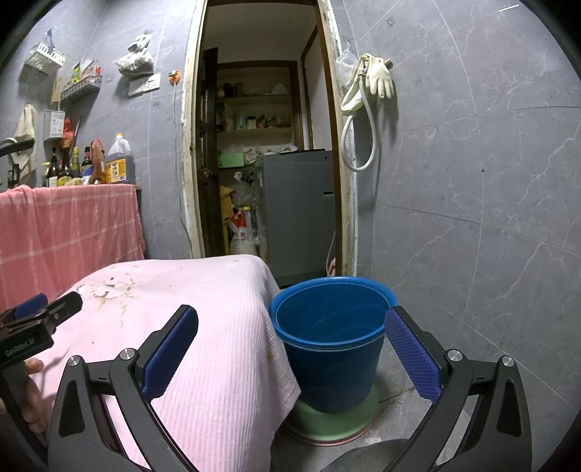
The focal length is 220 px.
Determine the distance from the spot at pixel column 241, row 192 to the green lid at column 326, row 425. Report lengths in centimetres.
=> around 179.3 cm
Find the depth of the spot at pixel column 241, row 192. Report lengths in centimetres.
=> around 188.3 cm
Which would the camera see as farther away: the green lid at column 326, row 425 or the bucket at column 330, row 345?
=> the green lid
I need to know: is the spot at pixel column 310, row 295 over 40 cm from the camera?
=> yes
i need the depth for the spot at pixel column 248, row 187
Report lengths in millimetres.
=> around 1875 mm
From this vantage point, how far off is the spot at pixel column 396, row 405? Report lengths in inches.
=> around 18.2 in
